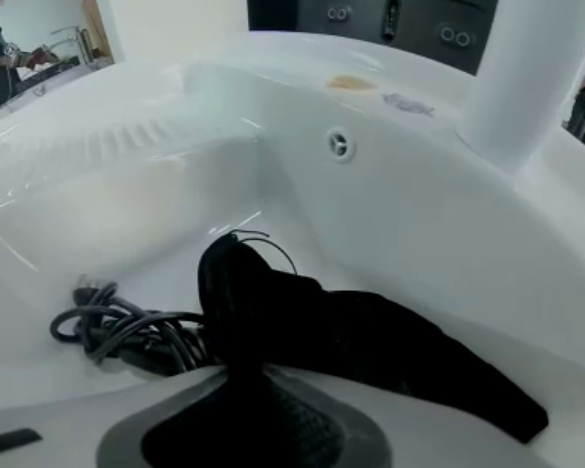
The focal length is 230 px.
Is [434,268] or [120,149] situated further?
[120,149]

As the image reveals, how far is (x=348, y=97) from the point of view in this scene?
0.532ft

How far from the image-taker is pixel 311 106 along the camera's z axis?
0.586ft

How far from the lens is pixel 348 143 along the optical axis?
0.17 metres

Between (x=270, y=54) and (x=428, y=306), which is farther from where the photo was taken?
(x=270, y=54)

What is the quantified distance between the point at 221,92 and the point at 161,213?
6.93 inches

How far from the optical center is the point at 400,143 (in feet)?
0.46

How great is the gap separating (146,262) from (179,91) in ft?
0.89

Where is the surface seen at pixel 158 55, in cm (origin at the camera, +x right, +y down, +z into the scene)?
(-20.0, -29.2, 28.0)

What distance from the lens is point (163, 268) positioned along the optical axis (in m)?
0.20

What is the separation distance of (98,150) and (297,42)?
26.6cm

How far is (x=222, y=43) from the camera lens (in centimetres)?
32.2

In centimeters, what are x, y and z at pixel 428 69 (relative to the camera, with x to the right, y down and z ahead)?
(12.2, -14.2, 17.0)

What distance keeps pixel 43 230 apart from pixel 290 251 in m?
0.24

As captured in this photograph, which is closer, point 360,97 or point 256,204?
point 360,97

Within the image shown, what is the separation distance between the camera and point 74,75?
0.37 m

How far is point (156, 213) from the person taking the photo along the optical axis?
19.3 centimetres
